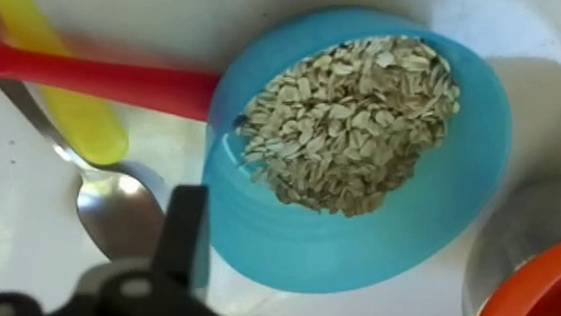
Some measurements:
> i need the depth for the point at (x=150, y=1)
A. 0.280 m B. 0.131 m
A.
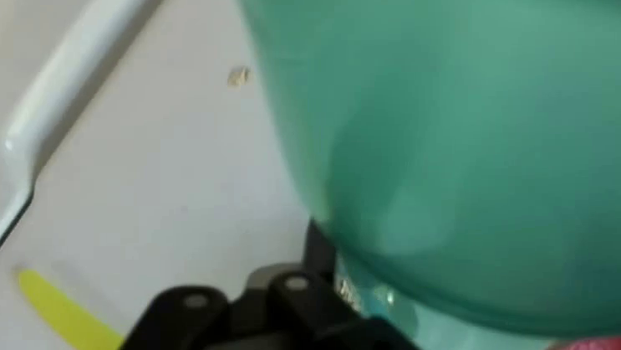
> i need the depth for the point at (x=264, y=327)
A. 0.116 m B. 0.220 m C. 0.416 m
A.
